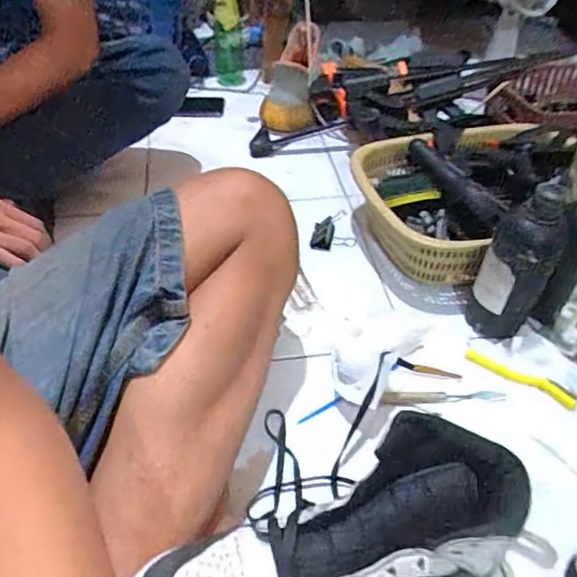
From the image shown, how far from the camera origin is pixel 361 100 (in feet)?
2.98

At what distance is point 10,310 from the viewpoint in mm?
391

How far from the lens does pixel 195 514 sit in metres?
0.38

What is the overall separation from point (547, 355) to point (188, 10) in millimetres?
1175

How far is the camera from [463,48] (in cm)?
118.3

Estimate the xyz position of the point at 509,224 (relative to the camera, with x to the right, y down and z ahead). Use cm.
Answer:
(21.7, -6.3, 53.7)

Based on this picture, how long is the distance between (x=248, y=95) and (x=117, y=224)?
0.74m

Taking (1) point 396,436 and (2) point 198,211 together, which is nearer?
(1) point 396,436

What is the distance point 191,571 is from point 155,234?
0.785 ft

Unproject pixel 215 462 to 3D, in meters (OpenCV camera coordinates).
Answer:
(-0.053, 0.127, 0.398)

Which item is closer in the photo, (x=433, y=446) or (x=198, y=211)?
(x=433, y=446)

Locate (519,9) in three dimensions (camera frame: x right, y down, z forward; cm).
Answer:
(43.5, -52.5, 102.6)

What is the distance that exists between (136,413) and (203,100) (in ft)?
2.59

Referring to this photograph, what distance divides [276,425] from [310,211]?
0.35 meters

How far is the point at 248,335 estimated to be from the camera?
424 millimetres

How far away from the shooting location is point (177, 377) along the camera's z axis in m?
0.40

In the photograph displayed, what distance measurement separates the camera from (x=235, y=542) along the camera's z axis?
35.1 centimetres

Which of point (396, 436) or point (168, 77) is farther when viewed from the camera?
point (168, 77)

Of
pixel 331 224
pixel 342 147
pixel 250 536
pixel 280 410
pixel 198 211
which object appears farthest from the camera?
pixel 342 147

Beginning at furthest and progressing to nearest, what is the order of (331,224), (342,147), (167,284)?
(342,147) → (331,224) → (167,284)

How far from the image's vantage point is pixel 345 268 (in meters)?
0.71

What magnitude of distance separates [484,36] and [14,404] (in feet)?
3.88

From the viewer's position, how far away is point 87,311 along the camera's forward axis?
15.38 inches
